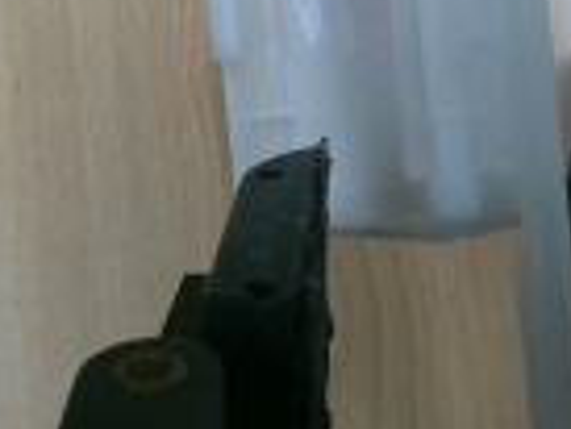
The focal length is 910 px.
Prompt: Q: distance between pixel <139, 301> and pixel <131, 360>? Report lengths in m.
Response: 0.110 meters

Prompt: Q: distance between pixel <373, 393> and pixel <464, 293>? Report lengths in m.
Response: 0.027 meters

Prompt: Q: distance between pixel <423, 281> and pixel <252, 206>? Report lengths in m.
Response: 0.089 meters

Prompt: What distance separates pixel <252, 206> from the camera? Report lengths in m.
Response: 0.093 meters

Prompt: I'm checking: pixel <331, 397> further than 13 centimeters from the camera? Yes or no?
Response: Yes

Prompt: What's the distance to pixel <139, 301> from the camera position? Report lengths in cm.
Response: 18.2 centimeters

